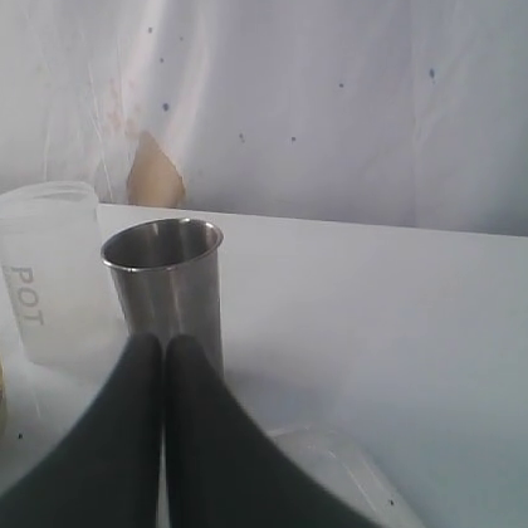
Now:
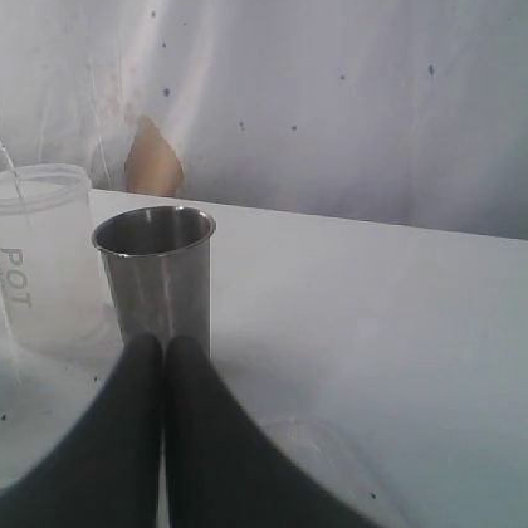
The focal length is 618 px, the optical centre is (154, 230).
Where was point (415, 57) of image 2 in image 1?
[414, 62]
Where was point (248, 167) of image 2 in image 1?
[252, 177]
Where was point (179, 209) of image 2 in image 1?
[185, 221]
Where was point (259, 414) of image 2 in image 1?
[274, 423]
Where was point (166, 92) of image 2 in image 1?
[165, 107]
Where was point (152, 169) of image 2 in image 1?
[154, 184]
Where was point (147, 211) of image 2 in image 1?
[154, 224]
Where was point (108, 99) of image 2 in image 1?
[111, 115]
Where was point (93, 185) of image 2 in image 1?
[100, 200]
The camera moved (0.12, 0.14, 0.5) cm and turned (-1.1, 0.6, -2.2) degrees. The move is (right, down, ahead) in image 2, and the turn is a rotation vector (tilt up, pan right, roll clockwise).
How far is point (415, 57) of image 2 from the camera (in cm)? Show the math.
Same point in image 1: (414, 62)
Lens distortion: small
Without the rotation = (414, 62) rotated by (1.1, -0.6, 2.2) degrees = (414, 60)
Shift in y = 60 - 57 = 3 px, too small to triangulate
Depth ≈ 72.3 cm
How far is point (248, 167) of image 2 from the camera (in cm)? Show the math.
Same point in image 1: (252, 177)
Lens distortion: small
Without the rotation = (252, 177) rotated by (1.1, -0.6, 2.2) degrees = (248, 169)
Shift in y = 169 - 167 = 2 px, too small to triangulate
Depth ≈ 87.7 cm
